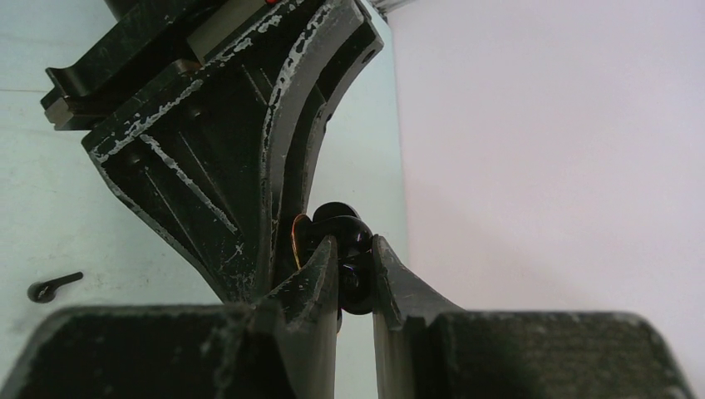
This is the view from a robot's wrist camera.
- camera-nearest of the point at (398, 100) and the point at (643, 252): point at (643, 252)
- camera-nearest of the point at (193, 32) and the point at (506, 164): point at (193, 32)
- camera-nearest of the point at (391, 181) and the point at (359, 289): point at (359, 289)
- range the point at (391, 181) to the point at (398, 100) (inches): 8.8
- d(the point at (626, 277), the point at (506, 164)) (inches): 10.8
